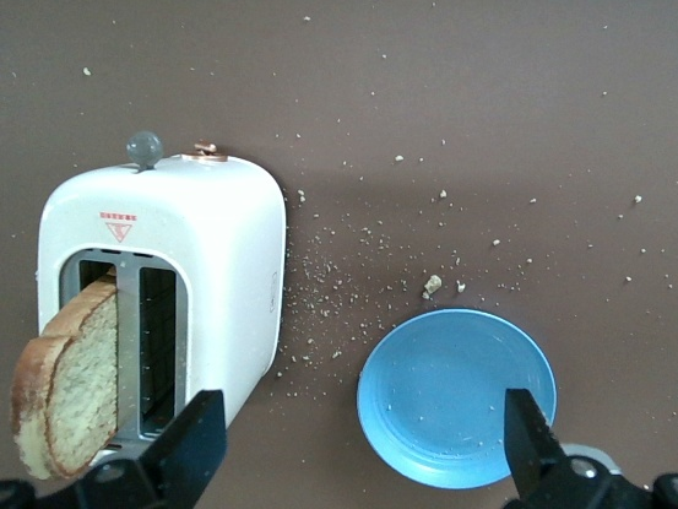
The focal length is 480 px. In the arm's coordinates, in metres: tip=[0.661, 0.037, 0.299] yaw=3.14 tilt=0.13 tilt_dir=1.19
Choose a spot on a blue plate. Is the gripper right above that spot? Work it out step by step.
Blue plate: at (437, 377)
Spot straight below the gripper: (401, 217)
Offset right in the image ≈ 0.034 m
Offset up in the image ≈ -0.166 m
Image right, in the arm's axes = (cos(yaw), sin(yaw)) = (cos(3.14), sin(3.14)) = (-1.000, 0.002)
Image up, in the arm's axes = (-sin(yaw), cos(yaw)) = (-0.002, -1.000)
Move = offset right × image right + offset up × image up = 0.034 × (-1.000, 0.002) + (-0.166) × (-0.002, -1.000) = (-0.034, 0.166) m
Goal = tip + move = (0.661, 0.037) + (-0.034, 0.166) = (0.627, 0.203) m
Distance to move = √((-0.034)² + 0.166²) = 0.169 m
Lined up (within 0.02 m)? 0.169 ≥ 0.02, so no
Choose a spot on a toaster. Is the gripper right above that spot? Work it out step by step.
Toaster: at (186, 226)
Spot straight below the gripper: (401, 217)
Offset right in the image ≈ -0.130 m
Offset up in the image ≈ 0.030 m
Image right, in the arm's axes = (cos(yaw), sin(yaw)) = (cos(3.14), sin(3.14)) = (-1.000, 0.002)
Image up, in the arm's axes = (-sin(yaw), cos(yaw)) = (-0.002, -1.000)
Move = offset right × image right + offset up × image up = -0.130 × (-1.000, 0.002) + 0.030 × (-0.002, -1.000) = (0.130, -0.030) m
Goal = tip + move = (0.661, 0.037) + (0.130, -0.030) = (0.791, 0.007) m
Distance to move = √(0.130² + (-0.030)²) = 0.133 m
Lined up (within 0.02 m)? 0.133 ≥ 0.02, so no
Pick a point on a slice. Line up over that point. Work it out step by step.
Slice: at (64, 391)
Spot straight below the gripper: (401, 217)
Offset right in the image ≈ -0.188 m
Offset up in the image ≈ -0.055 m
Image right, in the arm's axes = (cos(yaw), sin(yaw)) = (cos(3.14), sin(3.14)) = (-1.000, 0.002)
Image up, in the arm's axes = (-sin(yaw), cos(yaw)) = (-0.002, -1.000)
Move = offset right × image right + offset up × image up = -0.188 × (-1.000, 0.002) + (-0.055) × (-0.002, -1.000) = (0.188, 0.055) m
Goal = tip + move = (0.661, 0.037) + (0.188, 0.055) = (0.849, 0.092) m
Distance to move = √(0.188² + 0.055²) = 0.196 m
Lined up to begin with (within 0.02 m)? 0.196 ≥ 0.02, so no
